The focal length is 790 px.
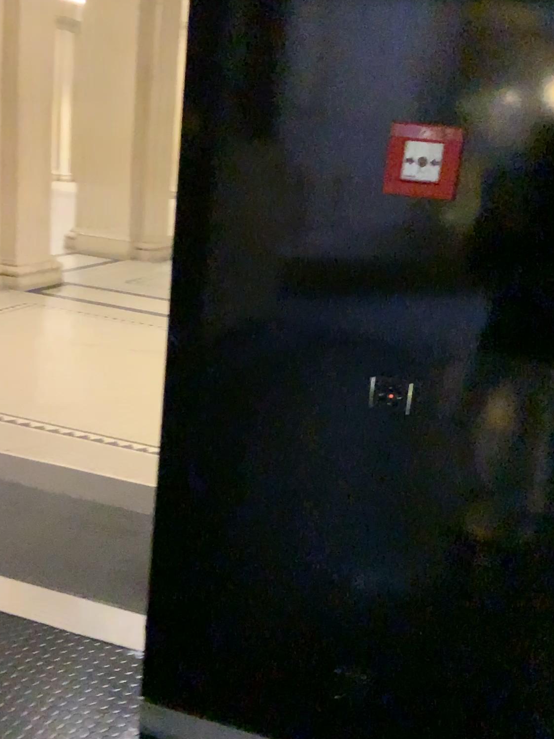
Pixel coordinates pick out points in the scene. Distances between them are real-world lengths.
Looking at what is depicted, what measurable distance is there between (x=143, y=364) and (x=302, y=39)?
3512mm

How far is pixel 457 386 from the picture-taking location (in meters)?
1.57

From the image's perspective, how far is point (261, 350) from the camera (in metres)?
1.69

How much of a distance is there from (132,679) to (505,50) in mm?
1807

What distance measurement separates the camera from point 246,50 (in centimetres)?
154

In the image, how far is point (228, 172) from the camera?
63.6 inches

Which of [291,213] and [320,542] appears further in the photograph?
[320,542]

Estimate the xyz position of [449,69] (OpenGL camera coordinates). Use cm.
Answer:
(32, 55, -144)

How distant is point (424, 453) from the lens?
163 centimetres

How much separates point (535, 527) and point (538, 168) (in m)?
0.71

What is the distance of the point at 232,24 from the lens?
60.3 inches

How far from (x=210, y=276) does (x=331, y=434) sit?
43cm

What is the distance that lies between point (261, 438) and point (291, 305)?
31 centimetres

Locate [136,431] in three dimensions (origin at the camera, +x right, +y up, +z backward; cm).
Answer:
(-69, -30, -387)

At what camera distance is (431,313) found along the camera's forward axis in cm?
155

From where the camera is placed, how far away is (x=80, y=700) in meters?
2.07

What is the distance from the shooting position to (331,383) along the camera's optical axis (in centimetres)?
166

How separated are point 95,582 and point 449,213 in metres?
1.73

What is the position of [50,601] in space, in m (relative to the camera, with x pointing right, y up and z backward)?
(-0.70, -0.72, -2.44)
